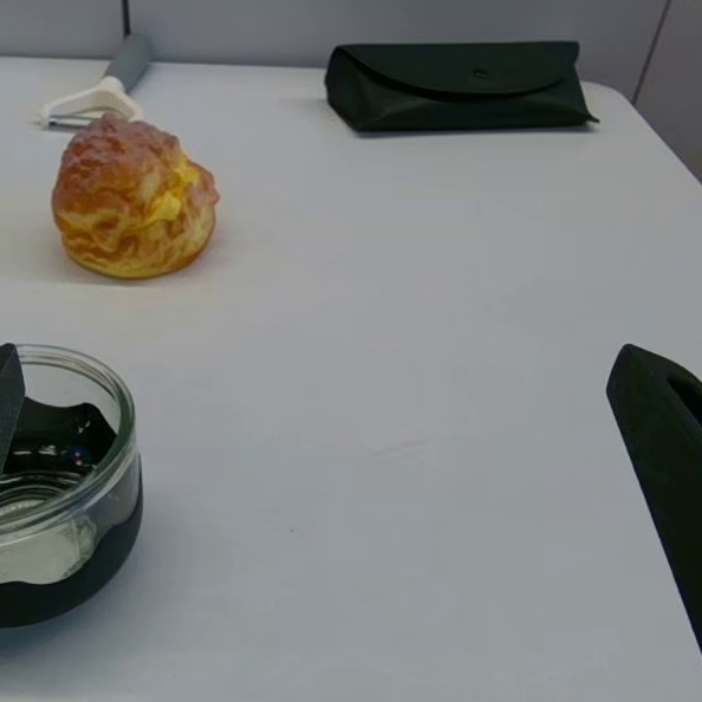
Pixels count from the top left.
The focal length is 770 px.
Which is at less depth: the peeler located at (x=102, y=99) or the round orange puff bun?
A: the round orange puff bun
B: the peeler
A
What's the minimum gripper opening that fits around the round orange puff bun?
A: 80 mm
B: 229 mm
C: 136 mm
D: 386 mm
A
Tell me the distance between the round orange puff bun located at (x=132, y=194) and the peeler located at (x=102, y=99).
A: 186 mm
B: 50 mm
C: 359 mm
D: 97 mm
A
